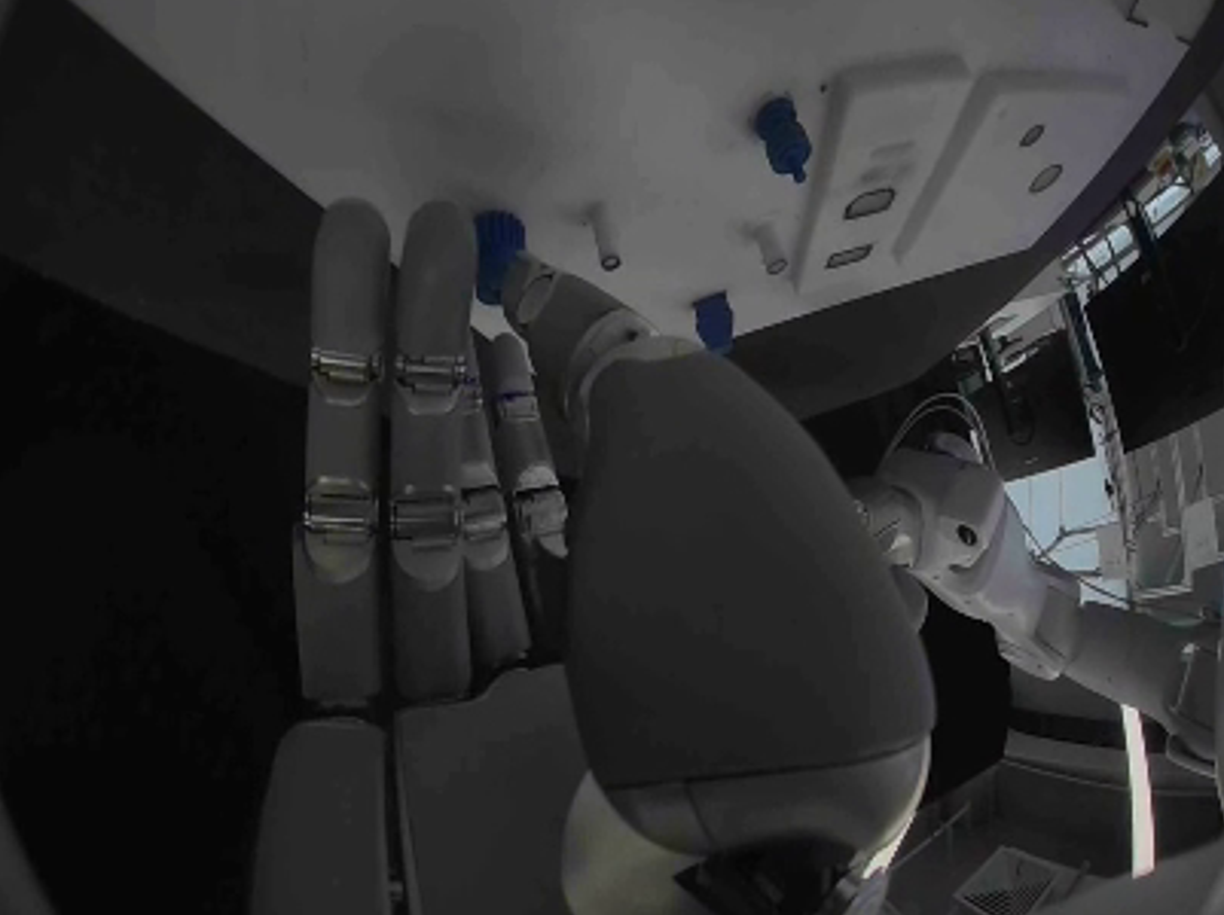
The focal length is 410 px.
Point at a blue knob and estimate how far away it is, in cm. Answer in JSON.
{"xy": [789, 147], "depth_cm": 10.3}
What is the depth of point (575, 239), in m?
0.15
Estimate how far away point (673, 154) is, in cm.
11.8
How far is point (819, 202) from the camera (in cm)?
13.8
